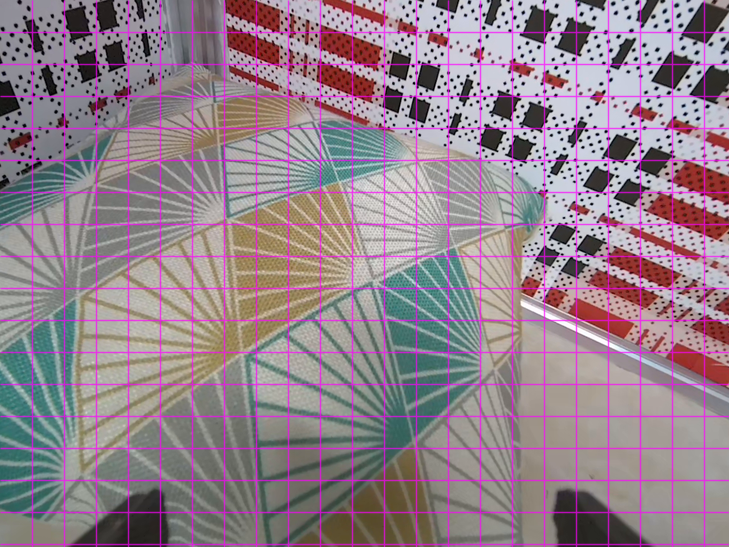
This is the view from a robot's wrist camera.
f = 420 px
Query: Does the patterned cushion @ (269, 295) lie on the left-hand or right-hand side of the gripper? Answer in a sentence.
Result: For the patterned cushion @ (269, 295), it's left.
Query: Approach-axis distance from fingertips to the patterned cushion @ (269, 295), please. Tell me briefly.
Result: 11.0 centimetres or so.
